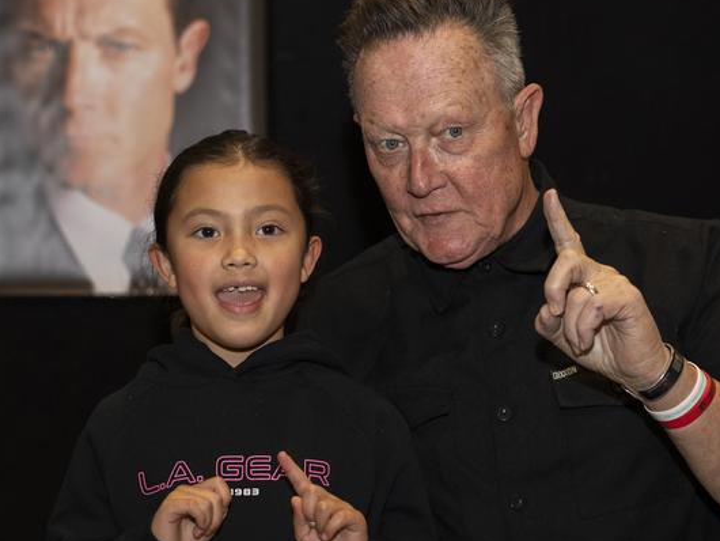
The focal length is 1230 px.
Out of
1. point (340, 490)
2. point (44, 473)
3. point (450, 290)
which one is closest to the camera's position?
point (340, 490)

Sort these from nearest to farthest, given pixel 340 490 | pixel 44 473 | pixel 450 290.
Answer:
1. pixel 340 490
2. pixel 450 290
3. pixel 44 473

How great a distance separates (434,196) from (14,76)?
1.46m

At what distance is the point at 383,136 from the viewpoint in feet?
7.16

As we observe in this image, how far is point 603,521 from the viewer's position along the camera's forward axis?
83.0 inches

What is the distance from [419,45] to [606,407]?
720mm

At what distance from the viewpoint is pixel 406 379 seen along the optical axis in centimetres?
226

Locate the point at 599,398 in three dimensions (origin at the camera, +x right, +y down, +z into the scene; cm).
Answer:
(42, 23, 216)

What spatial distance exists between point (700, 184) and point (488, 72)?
4.55 feet

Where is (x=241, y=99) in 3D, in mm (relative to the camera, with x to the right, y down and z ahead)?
(-310, -445, 3196)

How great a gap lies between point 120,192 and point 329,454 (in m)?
1.41

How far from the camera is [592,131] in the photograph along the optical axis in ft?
11.0

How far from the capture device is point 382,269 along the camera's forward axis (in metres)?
2.47

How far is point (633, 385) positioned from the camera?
1854 mm

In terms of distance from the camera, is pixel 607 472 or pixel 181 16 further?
pixel 181 16

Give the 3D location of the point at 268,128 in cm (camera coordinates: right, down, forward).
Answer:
(-24, -37, 321)

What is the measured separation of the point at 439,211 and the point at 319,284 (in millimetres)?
428

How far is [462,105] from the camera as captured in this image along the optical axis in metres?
2.13

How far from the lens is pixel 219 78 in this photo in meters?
3.20

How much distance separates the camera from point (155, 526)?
1.79 metres

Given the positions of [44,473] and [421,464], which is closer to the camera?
[421,464]

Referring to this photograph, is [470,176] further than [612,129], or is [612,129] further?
[612,129]

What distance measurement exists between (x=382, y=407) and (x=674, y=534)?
562 millimetres
